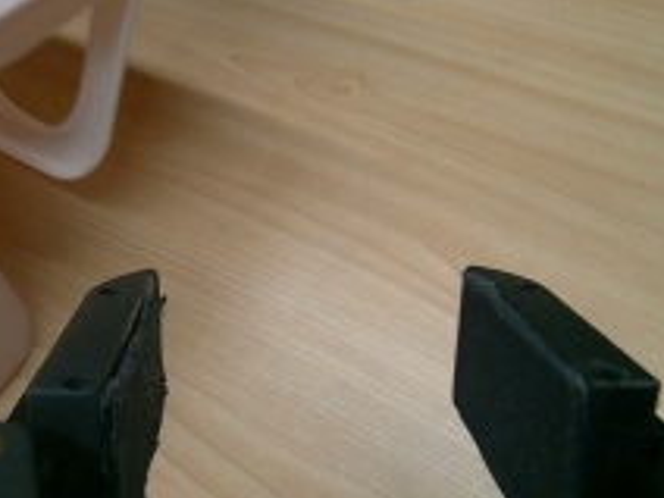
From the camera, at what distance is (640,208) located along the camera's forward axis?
0.280 m

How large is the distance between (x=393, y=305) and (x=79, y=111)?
0.136 metres

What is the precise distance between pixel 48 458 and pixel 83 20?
348 mm

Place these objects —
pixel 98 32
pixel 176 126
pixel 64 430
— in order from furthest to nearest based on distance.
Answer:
pixel 176 126 > pixel 98 32 > pixel 64 430

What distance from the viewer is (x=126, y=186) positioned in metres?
0.297

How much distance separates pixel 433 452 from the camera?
0.227 m

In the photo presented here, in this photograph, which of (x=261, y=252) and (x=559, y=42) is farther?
(x=559, y=42)

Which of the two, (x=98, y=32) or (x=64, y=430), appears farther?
(x=98, y=32)

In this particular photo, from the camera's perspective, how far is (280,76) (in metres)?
0.333

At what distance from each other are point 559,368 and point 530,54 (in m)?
0.284

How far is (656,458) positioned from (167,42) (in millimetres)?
330

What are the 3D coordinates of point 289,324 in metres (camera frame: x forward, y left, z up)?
(0.255, 0.016, -0.028)

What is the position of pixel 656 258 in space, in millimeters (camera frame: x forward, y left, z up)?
(267, -119, -4)

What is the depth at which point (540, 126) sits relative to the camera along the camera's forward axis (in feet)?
1.008

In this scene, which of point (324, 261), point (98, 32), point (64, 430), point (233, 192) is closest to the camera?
point (64, 430)

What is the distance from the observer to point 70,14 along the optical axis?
0.201m

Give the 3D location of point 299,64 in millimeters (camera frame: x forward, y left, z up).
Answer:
(338, 17, 91)

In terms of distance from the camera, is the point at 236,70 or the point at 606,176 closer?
the point at 606,176

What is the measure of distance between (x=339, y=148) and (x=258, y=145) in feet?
0.120

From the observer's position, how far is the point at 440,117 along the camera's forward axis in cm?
31.2

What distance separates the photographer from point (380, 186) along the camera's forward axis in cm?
29.1

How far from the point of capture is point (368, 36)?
347mm

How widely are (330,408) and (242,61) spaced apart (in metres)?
0.188
